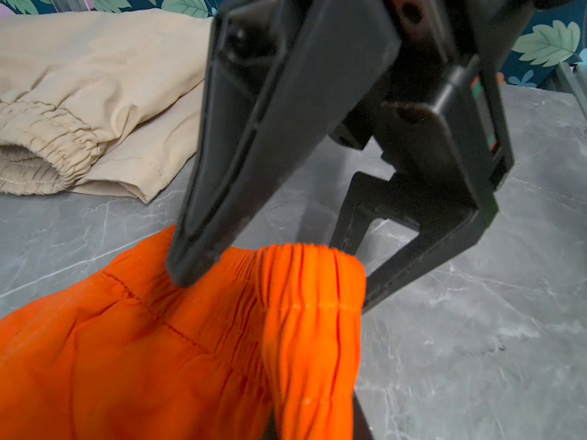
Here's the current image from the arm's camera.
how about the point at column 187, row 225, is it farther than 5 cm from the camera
yes
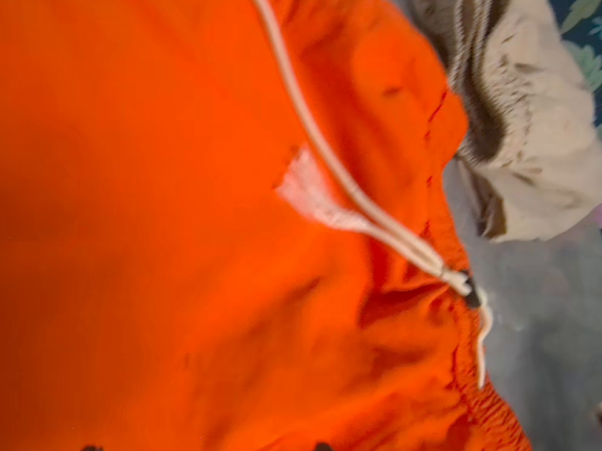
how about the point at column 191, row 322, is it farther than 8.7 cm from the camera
yes
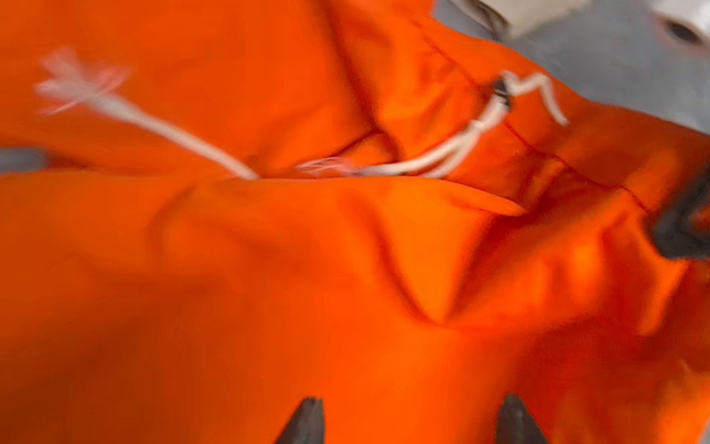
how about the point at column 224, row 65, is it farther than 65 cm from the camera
no
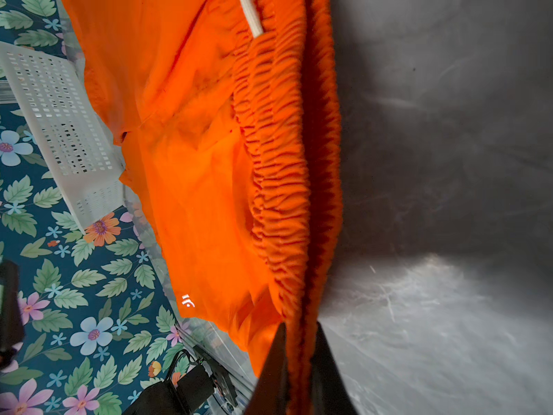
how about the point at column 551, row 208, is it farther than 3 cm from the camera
yes
